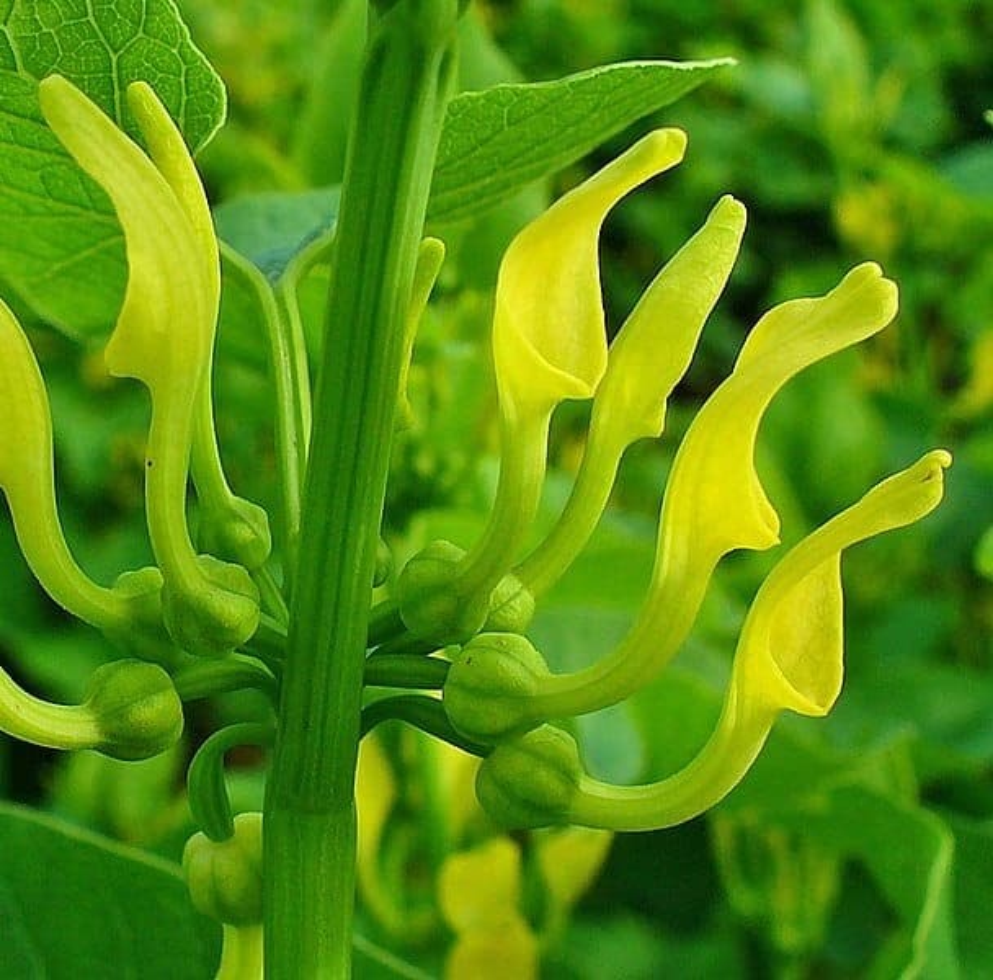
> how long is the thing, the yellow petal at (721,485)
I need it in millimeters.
24 mm.
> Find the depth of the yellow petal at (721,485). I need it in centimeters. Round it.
12 cm.
